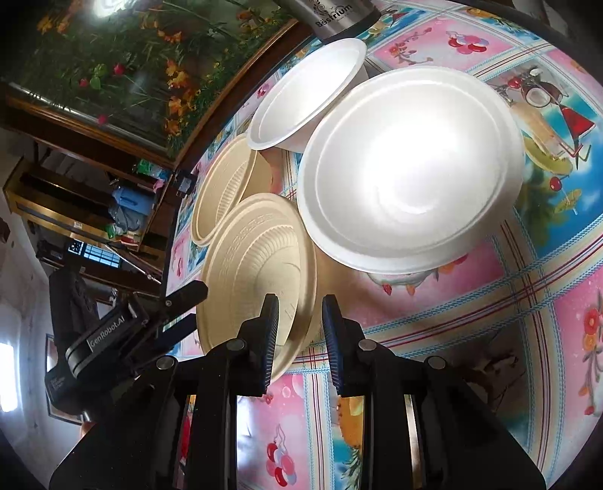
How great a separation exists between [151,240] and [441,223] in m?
2.295

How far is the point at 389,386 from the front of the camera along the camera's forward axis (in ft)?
0.187

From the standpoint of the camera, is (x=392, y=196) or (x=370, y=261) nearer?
(x=370, y=261)

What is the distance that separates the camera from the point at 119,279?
2827mm

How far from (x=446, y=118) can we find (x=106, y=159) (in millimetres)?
1807

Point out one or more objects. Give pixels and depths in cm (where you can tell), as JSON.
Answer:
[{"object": "steel thermos", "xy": [332, 14]}, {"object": "white bowl", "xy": [305, 90], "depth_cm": 22.3}, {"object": "wide white plate", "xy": [410, 169], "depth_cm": 13.2}]

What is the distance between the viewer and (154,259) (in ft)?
6.661

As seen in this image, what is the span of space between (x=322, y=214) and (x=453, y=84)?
109 mm

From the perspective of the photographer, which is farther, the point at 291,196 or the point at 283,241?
the point at 291,196

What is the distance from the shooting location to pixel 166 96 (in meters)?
0.916

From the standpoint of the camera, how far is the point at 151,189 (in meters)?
1.389

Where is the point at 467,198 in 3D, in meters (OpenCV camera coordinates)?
(0.093, -0.026, 0.102)

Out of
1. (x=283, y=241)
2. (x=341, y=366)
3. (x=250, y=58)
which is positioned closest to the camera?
(x=341, y=366)

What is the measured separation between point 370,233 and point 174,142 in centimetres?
148.6

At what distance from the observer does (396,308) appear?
4.72 inches

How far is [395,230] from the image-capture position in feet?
0.420

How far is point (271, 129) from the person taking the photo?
0.736ft

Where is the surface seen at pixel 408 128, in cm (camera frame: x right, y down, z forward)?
(7.2, -7.7, 12.6)
